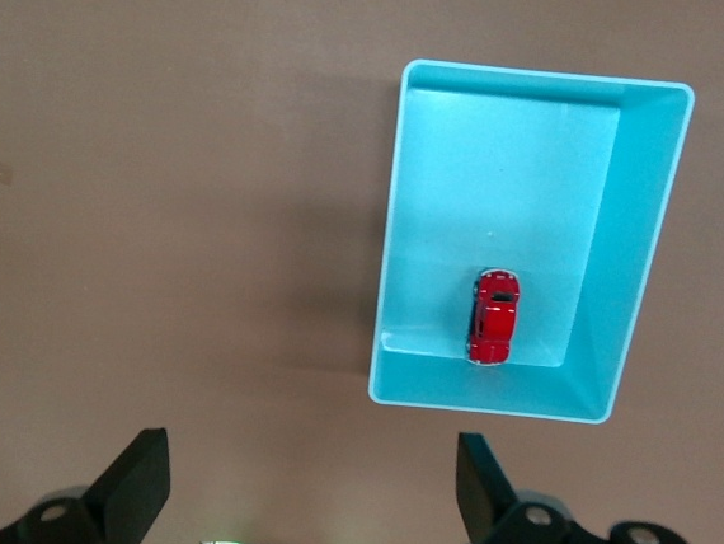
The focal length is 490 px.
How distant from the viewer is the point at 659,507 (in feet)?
2.079

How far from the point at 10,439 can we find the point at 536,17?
801 mm

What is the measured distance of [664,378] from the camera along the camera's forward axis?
0.583 meters

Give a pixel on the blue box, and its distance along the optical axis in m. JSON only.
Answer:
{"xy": [654, 231], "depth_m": 0.432}

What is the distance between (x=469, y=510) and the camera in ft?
0.439

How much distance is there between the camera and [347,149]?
20.43 inches

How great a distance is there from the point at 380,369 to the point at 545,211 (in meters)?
0.246

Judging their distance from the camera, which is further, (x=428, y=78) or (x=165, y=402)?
(x=165, y=402)

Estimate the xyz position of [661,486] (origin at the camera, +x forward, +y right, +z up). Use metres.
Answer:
(0.624, 0.376, -0.269)

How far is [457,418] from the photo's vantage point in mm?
605

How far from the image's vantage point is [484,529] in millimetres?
120

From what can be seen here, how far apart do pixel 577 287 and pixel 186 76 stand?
18.85 inches

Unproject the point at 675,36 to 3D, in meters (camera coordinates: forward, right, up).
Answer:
(0.482, 0.307, 0.231)

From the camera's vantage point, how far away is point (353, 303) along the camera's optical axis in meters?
0.566

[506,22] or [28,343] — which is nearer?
[506,22]

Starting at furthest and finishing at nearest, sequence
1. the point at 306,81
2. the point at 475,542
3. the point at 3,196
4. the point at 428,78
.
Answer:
the point at 3,196 > the point at 306,81 > the point at 428,78 > the point at 475,542

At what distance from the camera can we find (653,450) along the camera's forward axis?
0.611 metres

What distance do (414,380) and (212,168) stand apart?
0.314 metres
